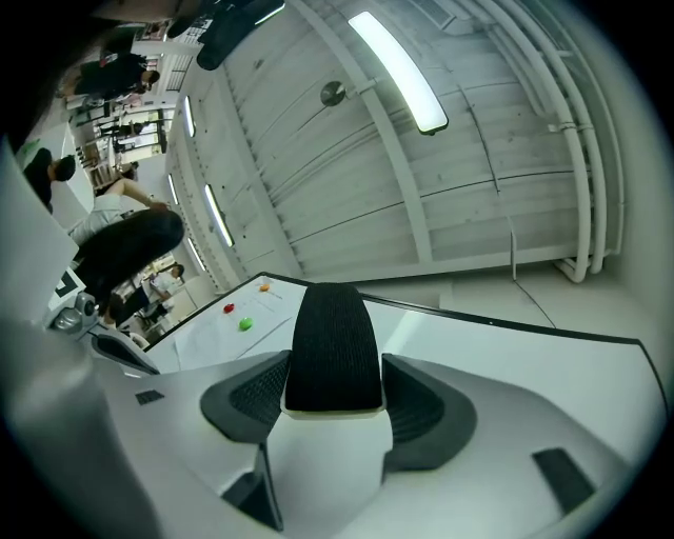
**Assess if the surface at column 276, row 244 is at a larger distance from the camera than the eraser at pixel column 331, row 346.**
yep

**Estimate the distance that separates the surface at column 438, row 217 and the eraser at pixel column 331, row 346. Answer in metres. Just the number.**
1.40

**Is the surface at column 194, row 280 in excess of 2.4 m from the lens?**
yep

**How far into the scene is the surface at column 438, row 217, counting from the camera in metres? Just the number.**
1.11

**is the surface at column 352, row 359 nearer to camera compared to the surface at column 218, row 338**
yep

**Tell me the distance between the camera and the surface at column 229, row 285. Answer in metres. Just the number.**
4.55

